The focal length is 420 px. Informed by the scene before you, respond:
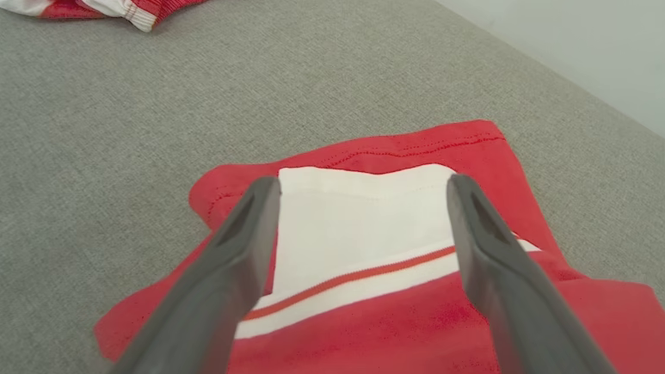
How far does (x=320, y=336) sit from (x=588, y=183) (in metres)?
0.195

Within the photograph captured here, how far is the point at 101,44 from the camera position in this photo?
30.2 cm

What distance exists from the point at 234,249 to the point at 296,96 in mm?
204

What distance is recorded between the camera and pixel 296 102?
0.902 feet

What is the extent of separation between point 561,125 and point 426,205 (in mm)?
139

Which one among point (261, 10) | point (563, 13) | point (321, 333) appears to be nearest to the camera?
point (321, 333)

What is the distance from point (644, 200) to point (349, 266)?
7.86 inches

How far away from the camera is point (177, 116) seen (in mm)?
262

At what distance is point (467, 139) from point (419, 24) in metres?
0.151

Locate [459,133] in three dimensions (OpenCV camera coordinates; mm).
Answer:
(79, -34, 258)

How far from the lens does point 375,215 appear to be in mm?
225

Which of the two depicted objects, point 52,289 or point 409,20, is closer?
point 52,289

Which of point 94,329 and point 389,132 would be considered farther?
point 389,132

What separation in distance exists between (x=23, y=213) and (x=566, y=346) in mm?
248

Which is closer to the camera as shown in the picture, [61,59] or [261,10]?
[61,59]

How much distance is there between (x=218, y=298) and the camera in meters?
0.078

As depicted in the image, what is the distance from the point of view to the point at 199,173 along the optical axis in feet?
0.778

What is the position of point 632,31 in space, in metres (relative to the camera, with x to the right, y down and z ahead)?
(0.305, -0.159, 0.396)

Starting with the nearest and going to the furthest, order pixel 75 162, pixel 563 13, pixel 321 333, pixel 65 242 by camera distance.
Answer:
pixel 321 333 < pixel 65 242 < pixel 75 162 < pixel 563 13

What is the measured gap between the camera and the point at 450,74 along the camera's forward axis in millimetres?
311

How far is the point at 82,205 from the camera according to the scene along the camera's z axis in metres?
0.226

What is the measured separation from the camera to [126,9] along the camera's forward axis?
291 millimetres

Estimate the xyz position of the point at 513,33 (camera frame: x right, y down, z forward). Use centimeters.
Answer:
(21.5, -18.5, 48.4)
